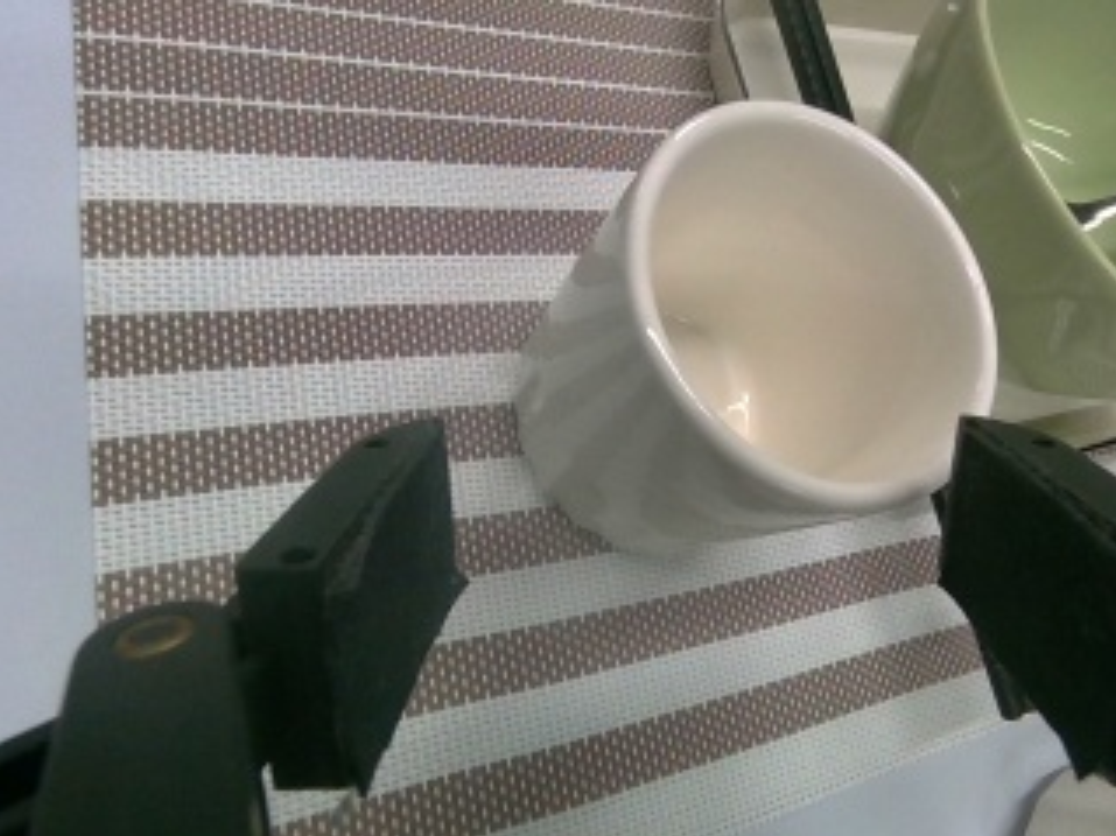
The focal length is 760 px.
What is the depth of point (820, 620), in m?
0.17
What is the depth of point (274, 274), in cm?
14.7
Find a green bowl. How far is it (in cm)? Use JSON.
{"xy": [1072, 99], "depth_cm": 21.7}
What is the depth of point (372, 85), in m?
0.17
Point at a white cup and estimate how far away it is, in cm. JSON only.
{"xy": [764, 344], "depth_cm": 16.6}
